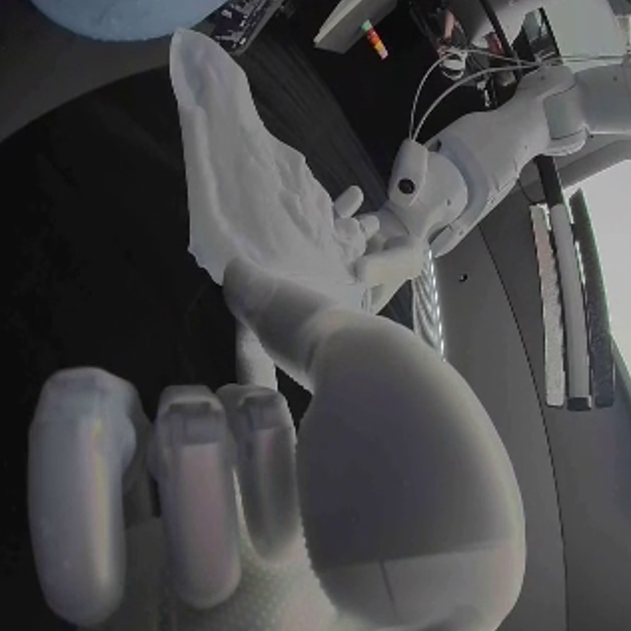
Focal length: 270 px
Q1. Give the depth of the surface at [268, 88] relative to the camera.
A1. 4.2 feet.

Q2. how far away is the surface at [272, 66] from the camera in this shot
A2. 4.6 feet.

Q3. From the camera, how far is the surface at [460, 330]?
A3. 5.6 feet.

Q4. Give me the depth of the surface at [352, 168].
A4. 6.1 feet.

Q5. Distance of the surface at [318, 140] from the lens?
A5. 5.1 feet.

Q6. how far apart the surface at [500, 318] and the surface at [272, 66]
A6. 6.1 feet.

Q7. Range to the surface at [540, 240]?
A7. 1.5 feet.

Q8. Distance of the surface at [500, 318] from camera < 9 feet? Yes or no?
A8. Yes.

